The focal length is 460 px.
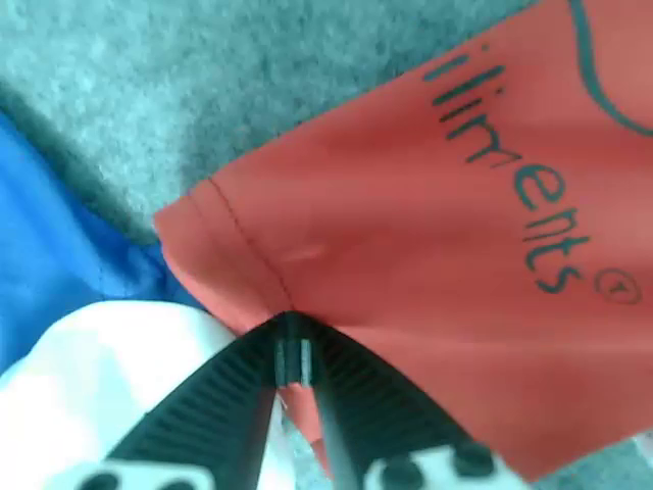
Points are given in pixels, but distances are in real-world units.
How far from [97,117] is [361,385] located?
0.096 metres

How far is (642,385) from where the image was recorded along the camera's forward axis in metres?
0.136

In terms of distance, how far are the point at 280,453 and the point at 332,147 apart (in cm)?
8.9

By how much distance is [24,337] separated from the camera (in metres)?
0.130

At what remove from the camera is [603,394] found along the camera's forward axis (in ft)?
0.454

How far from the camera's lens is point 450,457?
77 millimetres

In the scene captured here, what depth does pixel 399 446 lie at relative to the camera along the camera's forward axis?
3.27 inches

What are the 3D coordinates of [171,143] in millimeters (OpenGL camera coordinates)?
(-41, 28, -125)

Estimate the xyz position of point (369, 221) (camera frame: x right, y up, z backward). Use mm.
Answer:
(13, 7, -129)

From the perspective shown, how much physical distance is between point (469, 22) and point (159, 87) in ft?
0.263

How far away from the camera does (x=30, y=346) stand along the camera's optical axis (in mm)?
131

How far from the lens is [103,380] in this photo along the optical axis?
0.420ft

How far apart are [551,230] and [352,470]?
0.283ft

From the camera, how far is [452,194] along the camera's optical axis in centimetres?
12.5

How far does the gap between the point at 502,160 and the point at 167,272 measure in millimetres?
97

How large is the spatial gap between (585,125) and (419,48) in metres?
0.047

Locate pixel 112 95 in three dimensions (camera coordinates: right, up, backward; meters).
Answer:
(-0.055, 0.039, -0.120)

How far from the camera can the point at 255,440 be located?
93mm
